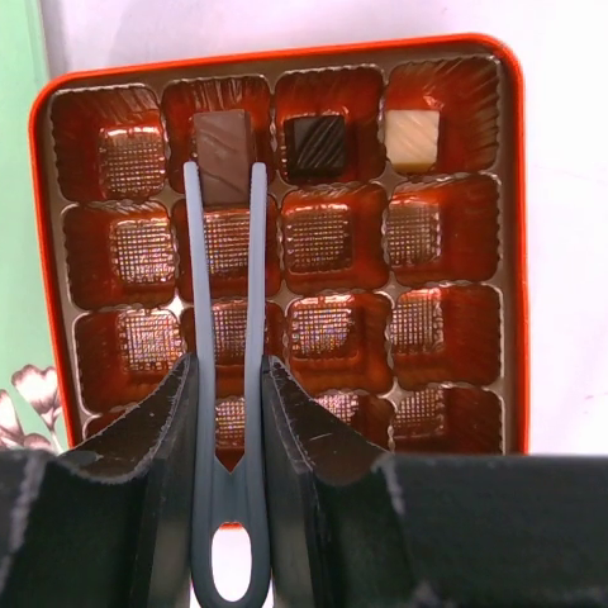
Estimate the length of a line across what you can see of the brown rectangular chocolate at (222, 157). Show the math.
Physical span ≈ 3.2 cm
Opposite edges: (222, 112), (222, 205)
Span in pixels = 205 − 112 = 93 px
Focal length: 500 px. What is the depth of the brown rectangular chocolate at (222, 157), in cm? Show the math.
Depth = focal length × physical span / span in pixels = 500 × 3.2 / 93 = 17.2 cm
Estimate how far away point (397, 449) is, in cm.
21.1
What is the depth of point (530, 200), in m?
0.24
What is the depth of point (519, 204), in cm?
18.2
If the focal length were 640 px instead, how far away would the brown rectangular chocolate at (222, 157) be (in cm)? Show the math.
Depth = focal length × physical span / span in pixels = 640 × 3.2 / 93 = 22.0 cm
